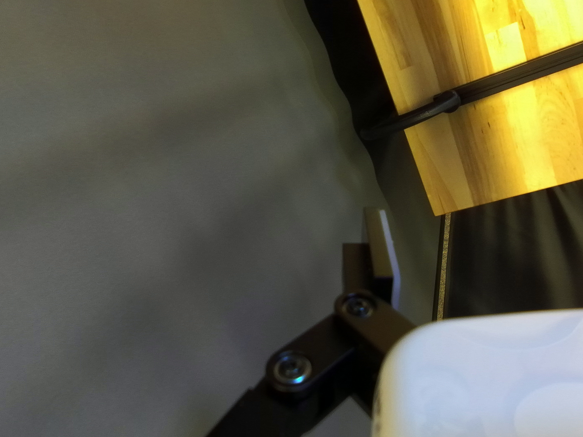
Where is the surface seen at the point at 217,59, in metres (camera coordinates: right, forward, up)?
(-0.075, 0.452, 0.163)

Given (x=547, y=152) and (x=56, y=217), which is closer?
(x=56, y=217)

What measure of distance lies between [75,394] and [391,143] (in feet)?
1.671

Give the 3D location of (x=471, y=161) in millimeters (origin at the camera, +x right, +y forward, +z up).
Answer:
(240, 552, 76)

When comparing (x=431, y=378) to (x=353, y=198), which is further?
(x=353, y=198)

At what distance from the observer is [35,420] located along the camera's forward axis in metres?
0.231

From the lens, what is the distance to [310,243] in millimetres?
467

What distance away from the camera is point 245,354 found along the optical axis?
0.347m

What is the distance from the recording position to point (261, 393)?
3.58 inches

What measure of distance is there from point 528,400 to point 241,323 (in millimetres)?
310

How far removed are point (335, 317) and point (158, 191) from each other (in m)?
0.265

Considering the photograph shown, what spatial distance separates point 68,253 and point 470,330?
0.259 m

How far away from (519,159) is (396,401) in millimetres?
550

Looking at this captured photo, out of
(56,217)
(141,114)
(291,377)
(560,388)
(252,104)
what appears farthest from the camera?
(252,104)

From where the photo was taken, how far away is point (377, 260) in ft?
0.365

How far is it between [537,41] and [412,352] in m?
0.519

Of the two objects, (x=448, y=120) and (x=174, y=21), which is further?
(x=448, y=120)

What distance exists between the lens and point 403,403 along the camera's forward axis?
2.55 inches

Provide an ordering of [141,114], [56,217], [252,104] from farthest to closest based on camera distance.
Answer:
[252,104] > [141,114] > [56,217]

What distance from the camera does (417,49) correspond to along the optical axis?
0.514m

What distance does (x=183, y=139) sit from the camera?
377 mm

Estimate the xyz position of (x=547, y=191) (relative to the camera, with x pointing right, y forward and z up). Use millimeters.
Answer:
(412, 657, 44)

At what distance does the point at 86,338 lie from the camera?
0.263 metres
